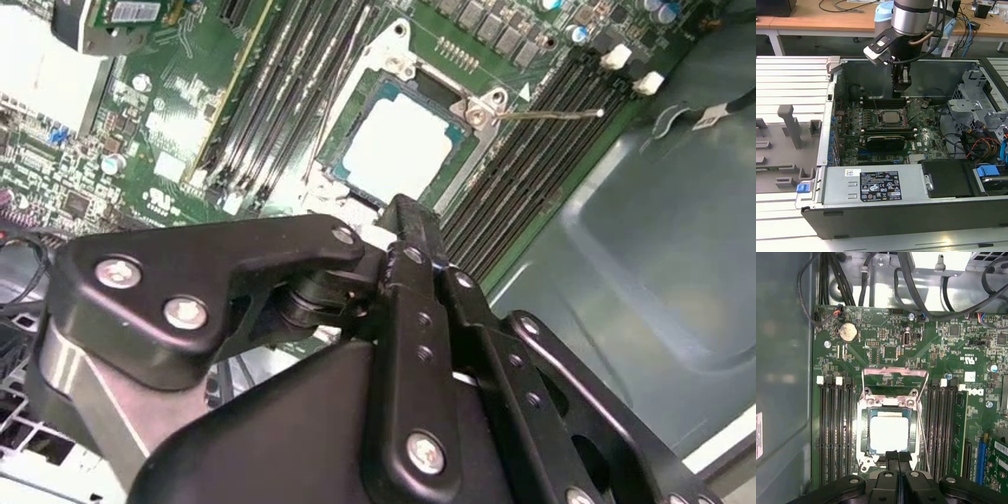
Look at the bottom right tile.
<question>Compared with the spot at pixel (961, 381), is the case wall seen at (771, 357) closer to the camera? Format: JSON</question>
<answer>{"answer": true}</answer>
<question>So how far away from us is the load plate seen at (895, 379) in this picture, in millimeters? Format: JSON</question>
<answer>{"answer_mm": 247}</answer>
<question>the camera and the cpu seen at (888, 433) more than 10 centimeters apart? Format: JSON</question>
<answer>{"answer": true}</answer>
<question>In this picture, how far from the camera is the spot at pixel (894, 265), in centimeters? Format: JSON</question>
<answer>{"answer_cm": 25.2}</answer>
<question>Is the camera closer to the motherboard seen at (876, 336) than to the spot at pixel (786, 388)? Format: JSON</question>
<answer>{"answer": false}</answer>
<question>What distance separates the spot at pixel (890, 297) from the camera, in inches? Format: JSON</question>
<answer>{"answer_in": 10.0}</answer>
